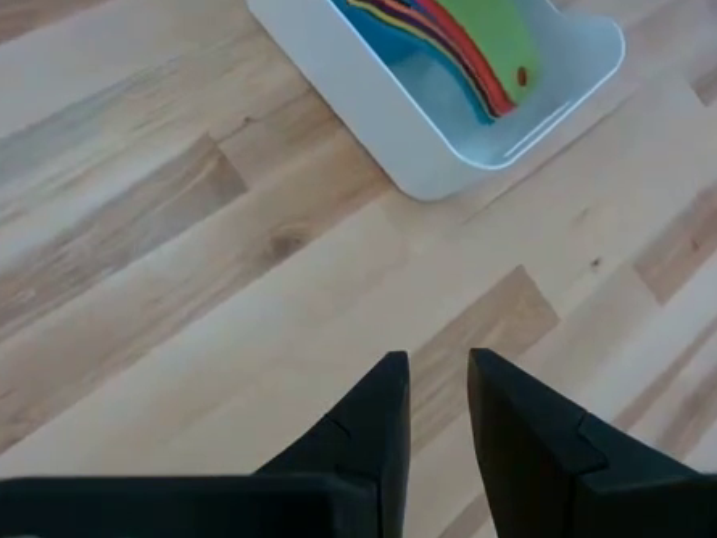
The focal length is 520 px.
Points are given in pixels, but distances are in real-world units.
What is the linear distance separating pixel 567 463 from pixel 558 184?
33.0 centimetres

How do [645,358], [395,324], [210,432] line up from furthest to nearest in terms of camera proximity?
[645,358]
[395,324]
[210,432]

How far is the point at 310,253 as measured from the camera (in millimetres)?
301

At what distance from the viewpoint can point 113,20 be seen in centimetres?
29.9

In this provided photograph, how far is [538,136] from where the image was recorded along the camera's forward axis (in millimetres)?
262

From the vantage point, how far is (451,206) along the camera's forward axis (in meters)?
0.332

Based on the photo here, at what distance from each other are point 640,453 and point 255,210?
0.261 metres

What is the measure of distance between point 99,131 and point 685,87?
0.428 metres

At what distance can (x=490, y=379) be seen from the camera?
8.8 centimetres

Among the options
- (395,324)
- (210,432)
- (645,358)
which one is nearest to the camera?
(210,432)

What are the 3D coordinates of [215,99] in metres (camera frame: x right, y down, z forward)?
(-0.081, -0.097, 0.305)

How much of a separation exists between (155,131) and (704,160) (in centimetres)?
40.2

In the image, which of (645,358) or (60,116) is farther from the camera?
(645,358)

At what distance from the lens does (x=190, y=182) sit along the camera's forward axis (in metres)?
0.292

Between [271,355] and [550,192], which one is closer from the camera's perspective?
[271,355]

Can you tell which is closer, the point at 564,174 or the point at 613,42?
the point at 613,42

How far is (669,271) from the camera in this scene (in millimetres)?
369

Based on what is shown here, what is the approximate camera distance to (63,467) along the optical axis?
25.0 centimetres

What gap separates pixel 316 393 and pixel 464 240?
132 mm

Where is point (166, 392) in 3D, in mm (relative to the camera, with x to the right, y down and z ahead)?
(-97, 62, 268)

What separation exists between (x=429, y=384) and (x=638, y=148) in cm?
24.6

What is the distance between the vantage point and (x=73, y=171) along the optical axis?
27.7 centimetres

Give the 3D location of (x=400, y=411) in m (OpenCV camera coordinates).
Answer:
(0.006, 0.021, 0.076)
